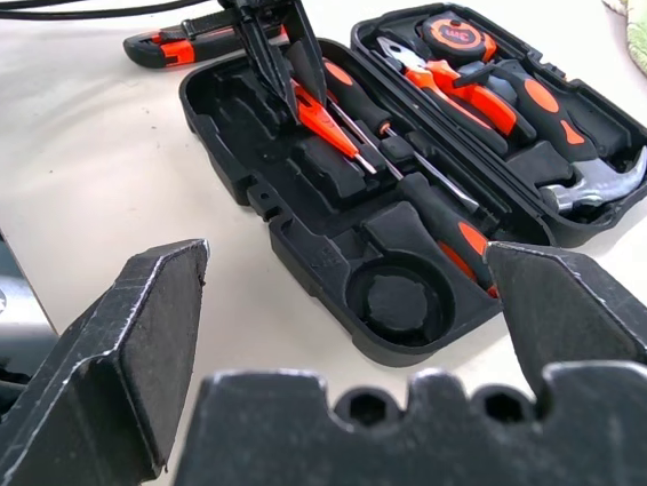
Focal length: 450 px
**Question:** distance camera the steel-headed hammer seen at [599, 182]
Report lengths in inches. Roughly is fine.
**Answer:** approximately 11in

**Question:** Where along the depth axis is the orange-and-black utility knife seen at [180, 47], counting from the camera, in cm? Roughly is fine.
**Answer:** approximately 34cm

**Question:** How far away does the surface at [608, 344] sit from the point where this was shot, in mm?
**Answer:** approximately 64mm

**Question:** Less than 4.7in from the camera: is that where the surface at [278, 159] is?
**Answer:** no

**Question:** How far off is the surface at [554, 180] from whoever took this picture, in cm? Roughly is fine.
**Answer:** approximately 29cm

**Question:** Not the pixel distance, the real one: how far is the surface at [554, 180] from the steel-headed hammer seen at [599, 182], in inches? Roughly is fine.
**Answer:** approximately 1in

